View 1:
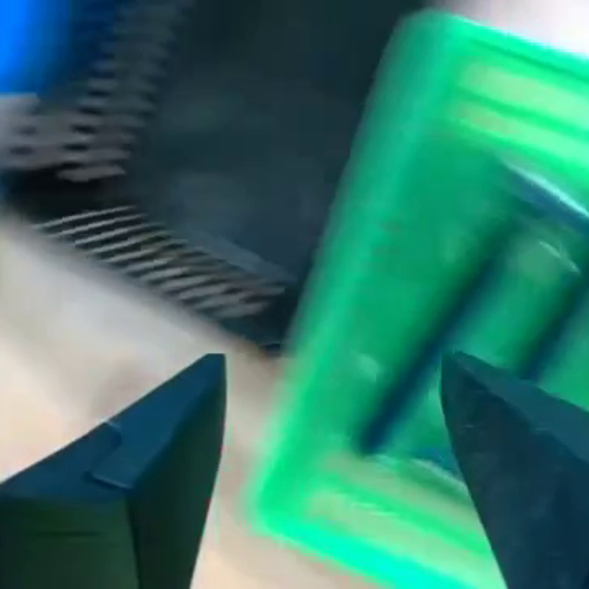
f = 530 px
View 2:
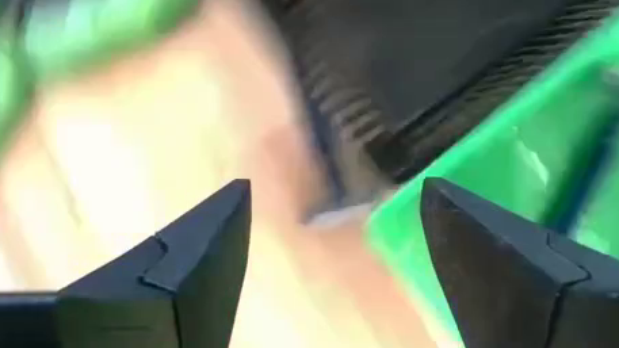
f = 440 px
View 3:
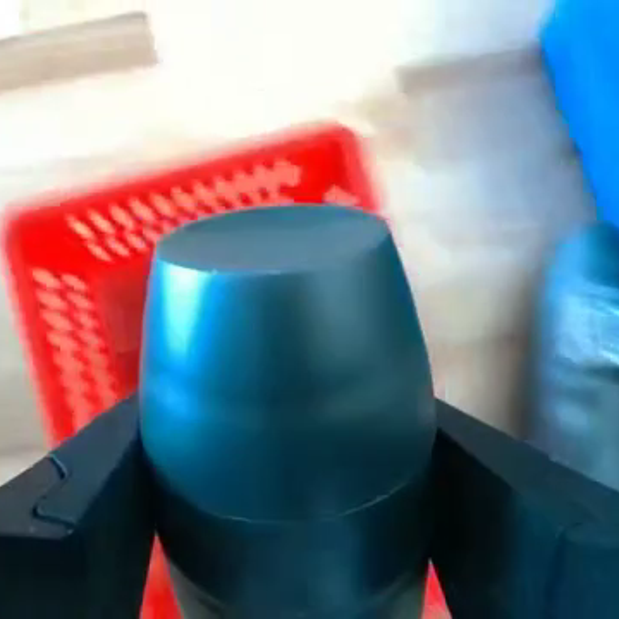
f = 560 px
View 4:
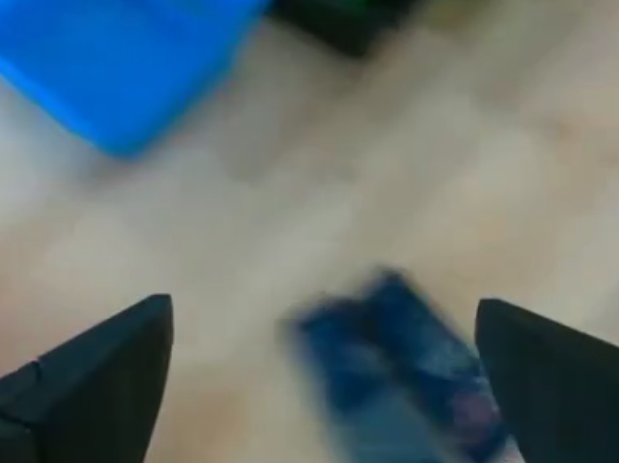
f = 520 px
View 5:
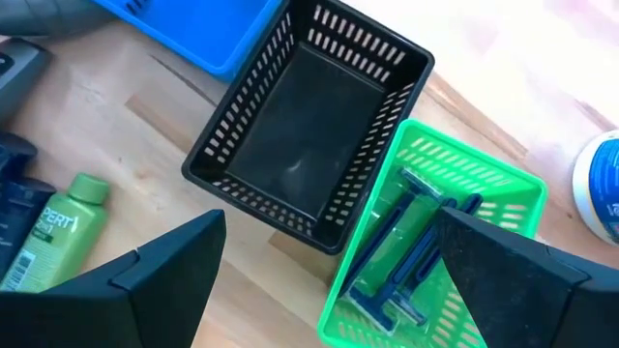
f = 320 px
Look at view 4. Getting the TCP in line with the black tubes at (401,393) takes 4.7 cm right and 9.9 cm down.
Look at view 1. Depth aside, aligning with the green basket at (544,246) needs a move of 7.5 cm right and 0.7 cm up.
